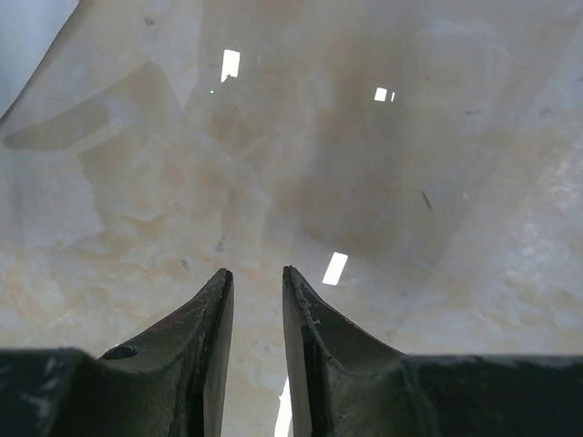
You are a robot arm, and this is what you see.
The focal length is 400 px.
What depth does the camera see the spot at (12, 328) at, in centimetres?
27 centimetres
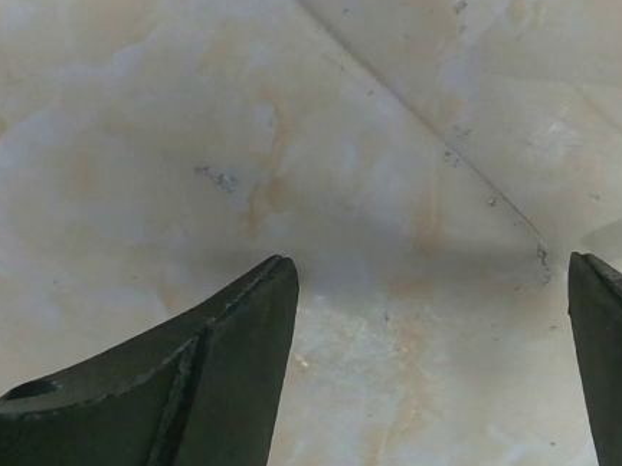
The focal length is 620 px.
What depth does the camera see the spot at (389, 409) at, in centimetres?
17 centimetres
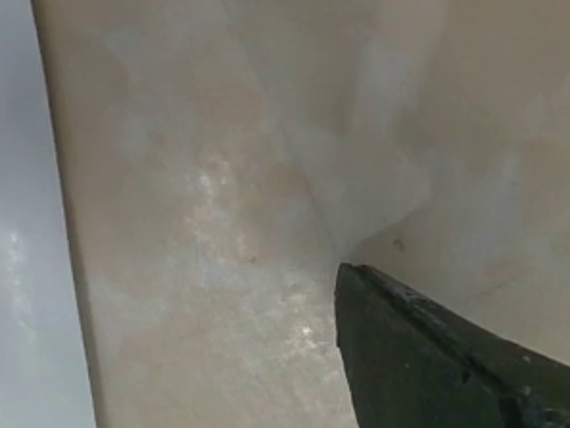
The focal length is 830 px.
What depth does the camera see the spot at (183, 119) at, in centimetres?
15 centimetres
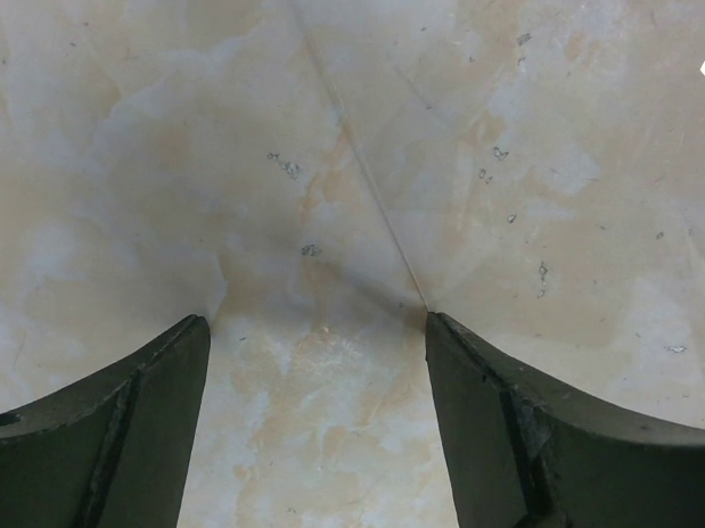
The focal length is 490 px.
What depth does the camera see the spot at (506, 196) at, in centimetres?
14 centimetres
